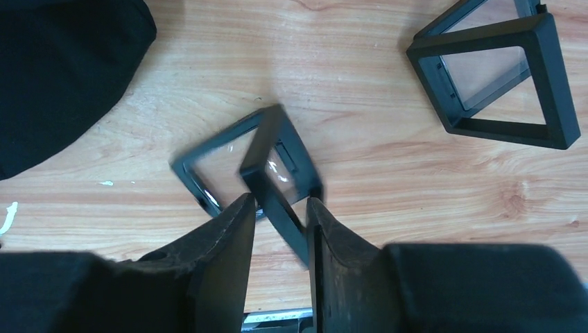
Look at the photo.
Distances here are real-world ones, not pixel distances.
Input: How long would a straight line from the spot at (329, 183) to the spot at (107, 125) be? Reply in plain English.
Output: roughly 15 cm
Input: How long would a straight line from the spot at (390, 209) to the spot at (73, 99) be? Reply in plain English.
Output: roughly 22 cm
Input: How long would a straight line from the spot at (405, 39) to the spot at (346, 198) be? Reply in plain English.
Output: roughly 12 cm
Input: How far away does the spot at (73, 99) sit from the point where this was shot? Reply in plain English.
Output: 15 cm or so.
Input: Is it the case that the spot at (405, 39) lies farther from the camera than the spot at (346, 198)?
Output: No.
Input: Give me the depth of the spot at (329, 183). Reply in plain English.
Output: The spot at (329, 183) sits about 22 cm away.
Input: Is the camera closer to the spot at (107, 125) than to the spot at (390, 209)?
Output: Yes.
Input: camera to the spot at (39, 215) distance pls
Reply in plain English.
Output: I'd say 20 cm.
